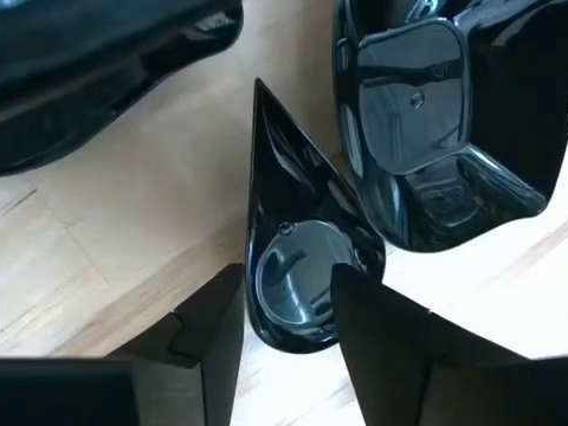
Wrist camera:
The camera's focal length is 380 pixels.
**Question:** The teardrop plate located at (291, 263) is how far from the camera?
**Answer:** 108 mm

